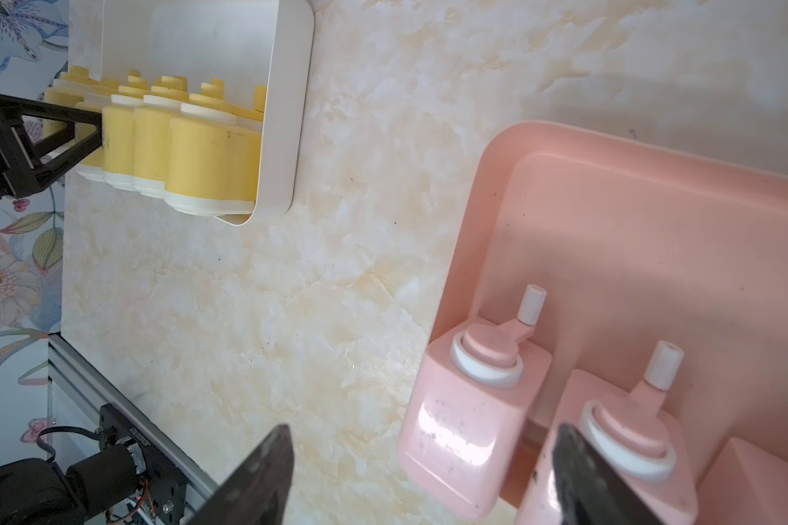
> I need to line up with the pink tray at (x=702, y=247). How far sideways? Answer in inches. No need to be exact.
Right: 5 in.
> Along the gripper's pointing direction, would the pink tray at (x=702, y=247) lie beyond a 9.1 in advance? (Y/N)
N.
